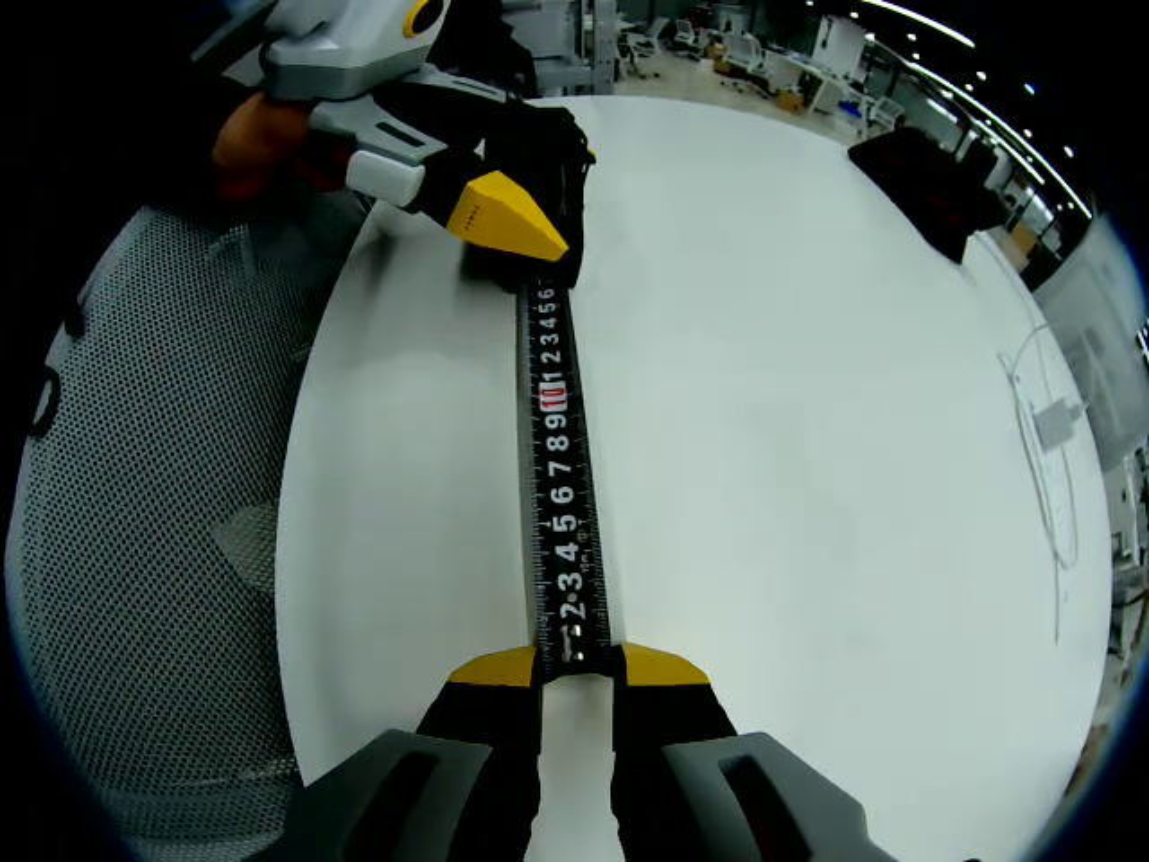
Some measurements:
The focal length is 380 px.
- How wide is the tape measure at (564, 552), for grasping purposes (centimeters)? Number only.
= 2.2
